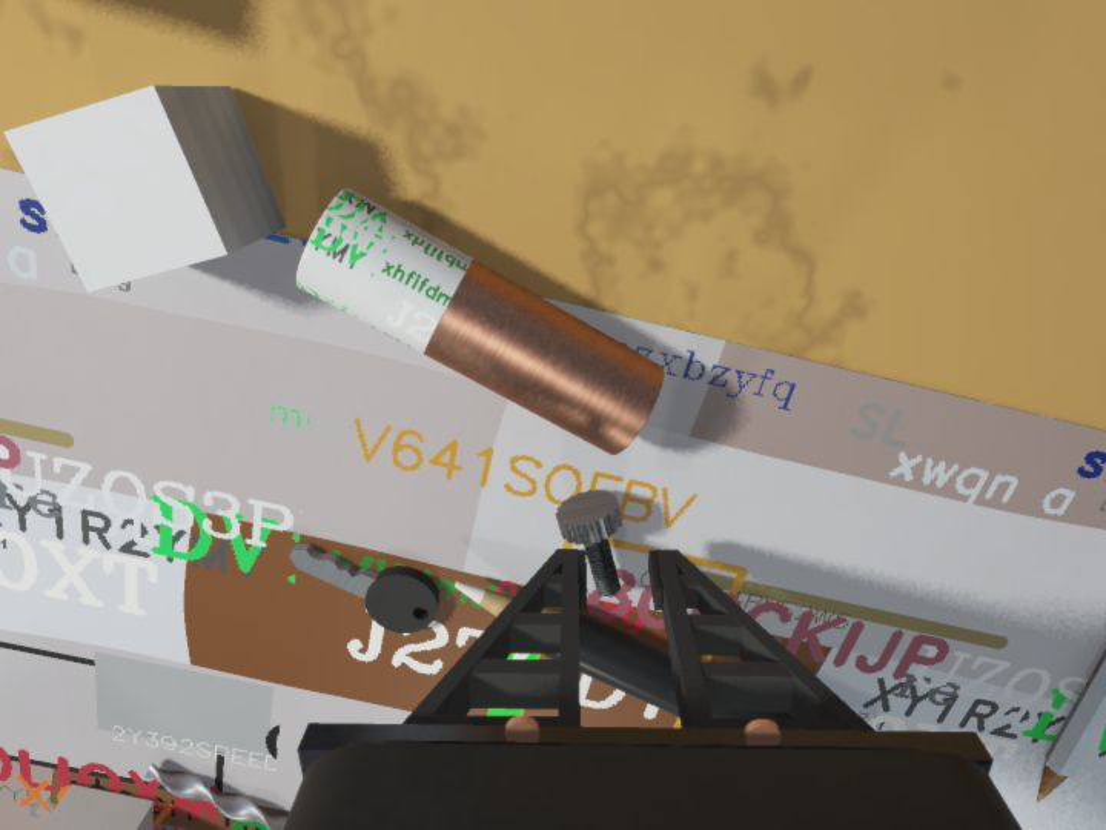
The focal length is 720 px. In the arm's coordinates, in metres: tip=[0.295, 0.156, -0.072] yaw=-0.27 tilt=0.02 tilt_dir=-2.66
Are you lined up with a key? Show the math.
Key: at (380, 589)
Going straight down, the gripper lands at: (614, 525)
Error right in the picture ~ -0.058 m
Error up in the picture ~ -0.017 m
Picture right, in the arm's axes = (cos(yaw), sin(yaw)) = (cos(-0.27), sin(-0.27)) = (0.964, -0.267)
Picture up, in the arm's axes = (-sin(yaw), cos(yaw)) = (0.267, 0.964)
Move = error right * picture right + error up * picture up = -0.058 * (0.964, -0.267) + (-0.017) * (0.267, 0.964) = (-0.060, -0.001) m
Target = tip + move = (0.295, 0.156) + (-0.060, -0.001) = (0.235, 0.155) m
Distance to move = sqrt((-0.060)**2 + (-0.001)**2) = 0.060 m
Lined up (within 0.02 m)? 0.060 >= 0.02, so no
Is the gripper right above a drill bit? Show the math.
Drill bit: at (221, 801)
Going straight down, the gripper lands at: (614, 525)
Error right in the picture ~ -0.112 m
Error up in the picture ~ -0.094 m
Picture right, in the arm's axes = (cos(yaw), sin(yaw)) = (cos(-0.27), sin(-0.27)) = (0.964, -0.267)
Picture up, in the arm's axes = (-sin(yaw), cos(yaw)) = (0.267, 0.964)
Move = error right * picture right + error up * picture up = -0.112 * (0.964, -0.267) + (-0.094) * (0.267, 0.964) = (-0.133, -0.061) m
Target = tip + move = (0.295, 0.156) + (-0.133, -0.061) = (0.162, 0.095) m
Distance to move = sqrt((-0.133)**2 + (-0.061)**2) = 0.146 m
Lined up (within 0.02 m)? 0.146 >= 0.02, so no
